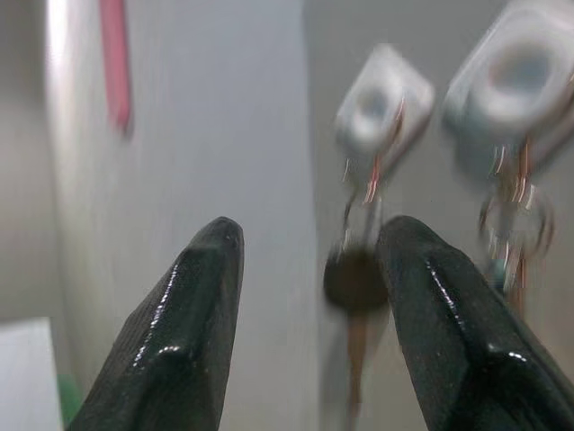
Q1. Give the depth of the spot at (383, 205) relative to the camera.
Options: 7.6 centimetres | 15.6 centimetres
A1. 15.6 centimetres

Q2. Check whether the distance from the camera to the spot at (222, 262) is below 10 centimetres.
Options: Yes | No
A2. Yes

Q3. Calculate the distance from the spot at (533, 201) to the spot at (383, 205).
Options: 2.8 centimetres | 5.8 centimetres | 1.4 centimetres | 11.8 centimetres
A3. 5.8 centimetres

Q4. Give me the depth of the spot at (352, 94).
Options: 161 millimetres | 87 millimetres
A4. 161 millimetres

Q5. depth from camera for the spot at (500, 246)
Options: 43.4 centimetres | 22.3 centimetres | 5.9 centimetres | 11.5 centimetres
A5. 11.5 centimetres

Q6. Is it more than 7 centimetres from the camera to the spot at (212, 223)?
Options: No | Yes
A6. Yes

